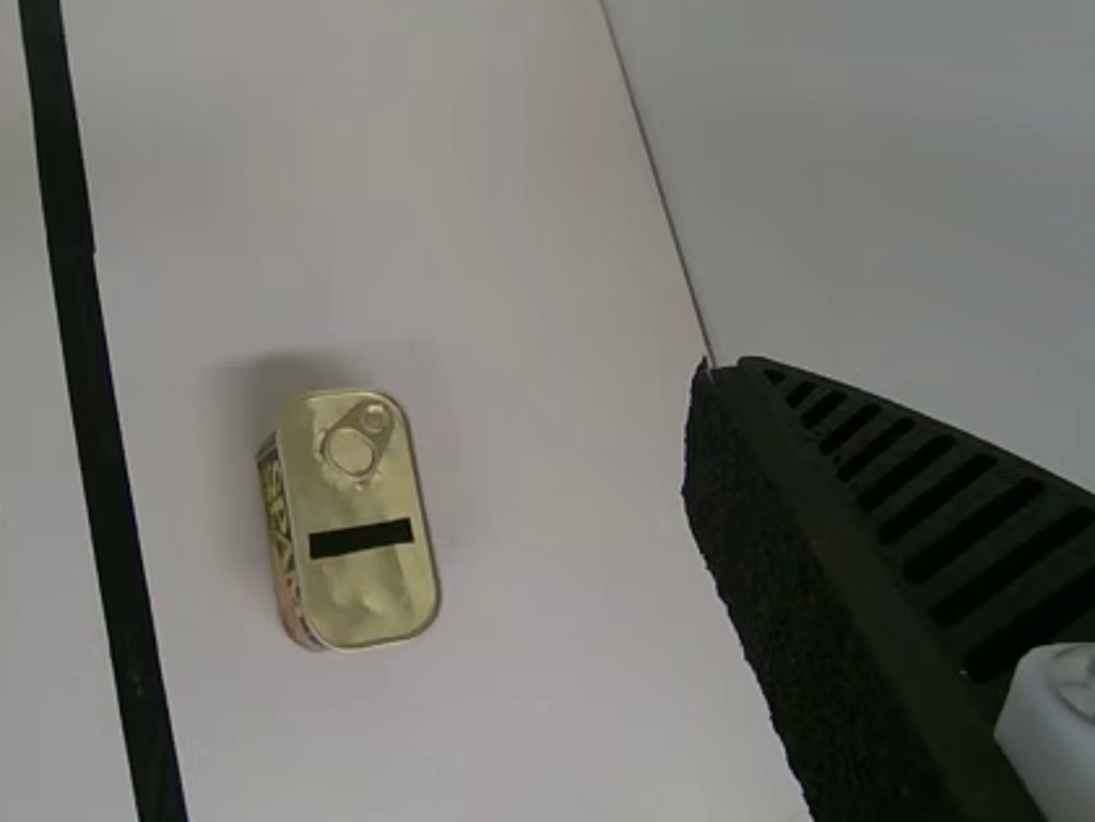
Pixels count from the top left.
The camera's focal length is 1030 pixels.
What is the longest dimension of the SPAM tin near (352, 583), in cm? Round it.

10 cm

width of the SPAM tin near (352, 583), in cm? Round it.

6 cm

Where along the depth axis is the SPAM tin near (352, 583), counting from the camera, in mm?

390 mm

